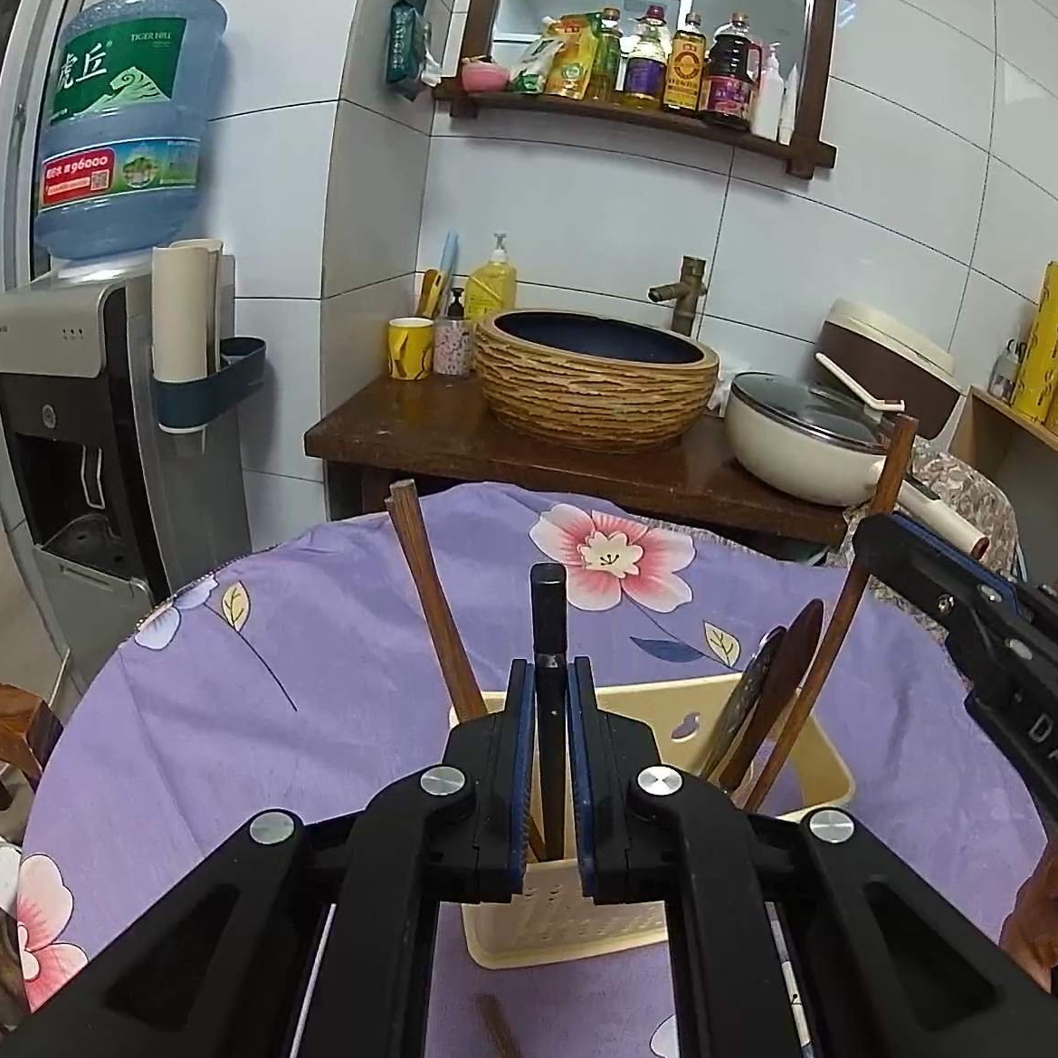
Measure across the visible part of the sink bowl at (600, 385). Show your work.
Physical size: about 35.1 cm
Edges: (472, 363), (708, 402)
Size in the image = sqrt((708 - 472)^2 + (402 - 363)^2) = 239 px
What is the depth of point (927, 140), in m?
0.75
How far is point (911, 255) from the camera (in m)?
0.90
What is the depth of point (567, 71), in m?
0.74
